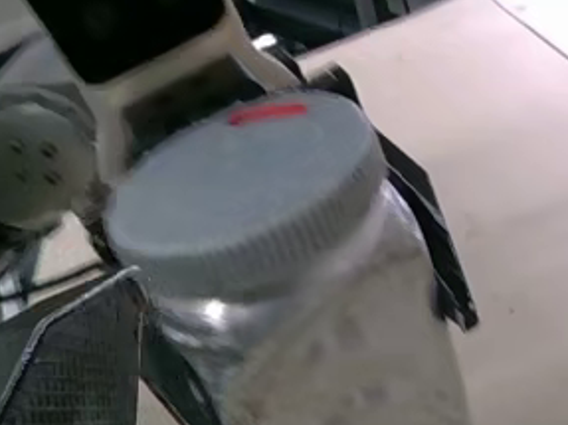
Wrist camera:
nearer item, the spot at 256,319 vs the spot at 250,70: the spot at 256,319
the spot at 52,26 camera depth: 0.180 m
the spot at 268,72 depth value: 0.209 m
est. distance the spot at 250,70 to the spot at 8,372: 0.143 m
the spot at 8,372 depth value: 0.073 m
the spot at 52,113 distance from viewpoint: 0.280 m
